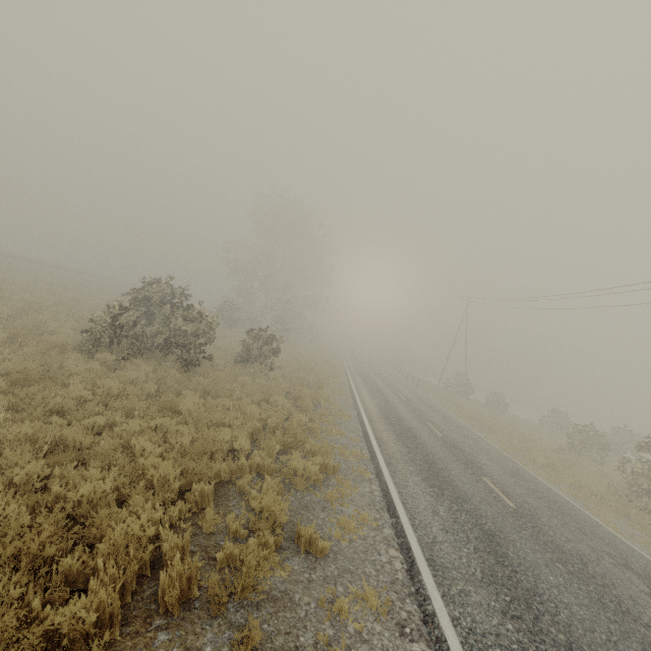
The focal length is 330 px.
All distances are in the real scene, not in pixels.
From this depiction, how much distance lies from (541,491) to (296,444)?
29.1 feet

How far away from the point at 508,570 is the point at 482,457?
8.00 m

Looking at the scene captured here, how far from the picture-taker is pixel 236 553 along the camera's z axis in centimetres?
450

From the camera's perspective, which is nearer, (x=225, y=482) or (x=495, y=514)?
(x=225, y=482)

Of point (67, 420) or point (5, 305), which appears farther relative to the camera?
point (5, 305)

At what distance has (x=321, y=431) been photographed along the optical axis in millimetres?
11281

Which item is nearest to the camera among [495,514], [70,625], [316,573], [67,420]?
[70,625]

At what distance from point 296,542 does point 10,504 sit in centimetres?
401

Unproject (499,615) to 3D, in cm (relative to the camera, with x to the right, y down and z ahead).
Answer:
(258, 429, 481)

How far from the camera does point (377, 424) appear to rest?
45.1 feet

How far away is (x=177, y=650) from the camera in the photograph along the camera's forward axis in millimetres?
3309

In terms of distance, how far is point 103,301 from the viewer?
2562cm

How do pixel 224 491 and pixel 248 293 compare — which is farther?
pixel 248 293

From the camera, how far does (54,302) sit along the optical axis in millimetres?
18328

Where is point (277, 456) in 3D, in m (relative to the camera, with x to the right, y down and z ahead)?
(-1.24, 3.36, 8.37)

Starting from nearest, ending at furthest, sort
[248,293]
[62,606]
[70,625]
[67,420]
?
[70,625] < [62,606] < [67,420] < [248,293]

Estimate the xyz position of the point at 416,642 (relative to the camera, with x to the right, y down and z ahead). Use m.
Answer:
(1.17, 4.08, 4.19)

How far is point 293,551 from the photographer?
16.9 feet

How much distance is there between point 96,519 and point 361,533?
4.35 meters

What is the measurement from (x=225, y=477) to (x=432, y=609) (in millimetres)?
4267

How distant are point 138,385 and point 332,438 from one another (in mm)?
6307

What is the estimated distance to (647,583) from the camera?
7.06 metres
